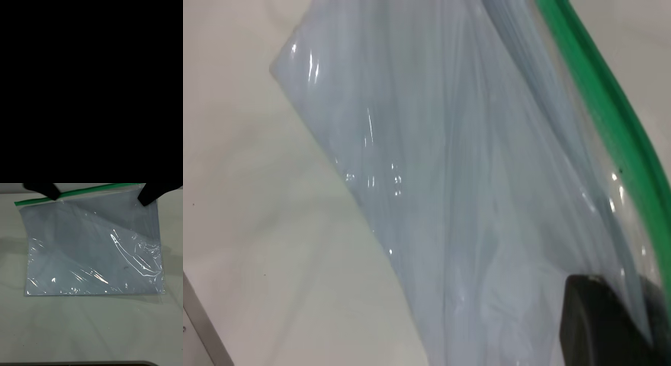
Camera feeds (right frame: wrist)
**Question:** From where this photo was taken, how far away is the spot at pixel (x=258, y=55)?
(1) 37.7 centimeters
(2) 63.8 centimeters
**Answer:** (1) 37.7 centimeters

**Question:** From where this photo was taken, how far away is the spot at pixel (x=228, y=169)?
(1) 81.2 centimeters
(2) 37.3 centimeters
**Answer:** (2) 37.3 centimeters

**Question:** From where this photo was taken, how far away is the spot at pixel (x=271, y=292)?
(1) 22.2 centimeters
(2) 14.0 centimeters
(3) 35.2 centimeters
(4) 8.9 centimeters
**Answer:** (3) 35.2 centimeters

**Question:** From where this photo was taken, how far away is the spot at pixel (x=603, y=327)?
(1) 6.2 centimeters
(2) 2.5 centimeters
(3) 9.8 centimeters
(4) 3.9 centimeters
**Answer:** (3) 9.8 centimeters

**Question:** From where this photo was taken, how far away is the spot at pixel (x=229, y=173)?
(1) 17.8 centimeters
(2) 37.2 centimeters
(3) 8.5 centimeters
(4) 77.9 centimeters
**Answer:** (2) 37.2 centimeters

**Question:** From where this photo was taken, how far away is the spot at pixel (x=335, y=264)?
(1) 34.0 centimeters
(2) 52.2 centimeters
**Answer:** (1) 34.0 centimeters

